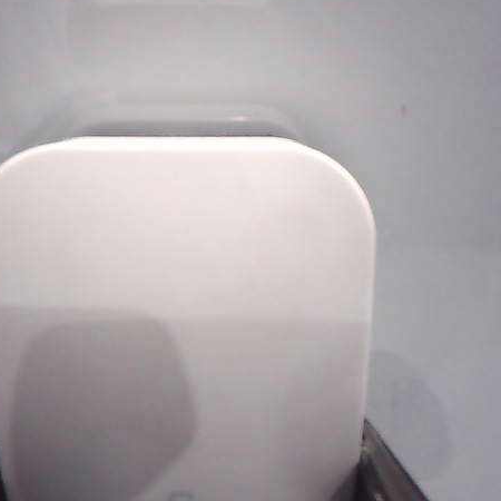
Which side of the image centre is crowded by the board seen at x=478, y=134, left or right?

right

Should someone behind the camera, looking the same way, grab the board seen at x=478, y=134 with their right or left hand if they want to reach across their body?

left

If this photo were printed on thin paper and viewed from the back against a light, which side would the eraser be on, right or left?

right

